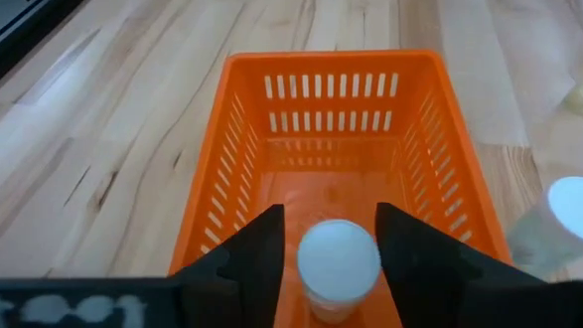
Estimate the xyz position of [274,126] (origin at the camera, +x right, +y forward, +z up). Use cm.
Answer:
(-1.0, 19.8, 2.3)

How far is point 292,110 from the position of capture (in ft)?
0.621

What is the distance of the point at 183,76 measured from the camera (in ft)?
0.824

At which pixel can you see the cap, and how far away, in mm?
(312, 253), 85 mm

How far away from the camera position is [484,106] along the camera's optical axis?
210 mm

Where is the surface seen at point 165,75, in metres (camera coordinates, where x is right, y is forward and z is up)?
(-0.098, 0.254, 0.069)

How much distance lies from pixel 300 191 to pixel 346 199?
2.6cm

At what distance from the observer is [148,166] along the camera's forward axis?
0.665 ft

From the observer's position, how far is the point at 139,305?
3.6cm

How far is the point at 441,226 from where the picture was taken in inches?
5.37

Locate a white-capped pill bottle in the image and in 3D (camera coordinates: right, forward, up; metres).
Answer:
[334, 263], at (0.011, 0.083, -0.026)

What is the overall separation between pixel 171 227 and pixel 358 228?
12.4 cm

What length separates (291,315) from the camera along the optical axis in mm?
143

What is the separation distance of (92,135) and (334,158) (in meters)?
0.164

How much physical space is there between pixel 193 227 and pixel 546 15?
33.2 centimetres

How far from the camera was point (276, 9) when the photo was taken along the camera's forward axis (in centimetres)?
29.9

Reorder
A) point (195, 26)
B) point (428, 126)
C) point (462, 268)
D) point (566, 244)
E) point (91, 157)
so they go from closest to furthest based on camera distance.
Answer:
point (462, 268), point (566, 244), point (428, 126), point (91, 157), point (195, 26)

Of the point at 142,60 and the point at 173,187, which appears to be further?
the point at 142,60

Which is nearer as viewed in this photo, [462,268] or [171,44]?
[462,268]
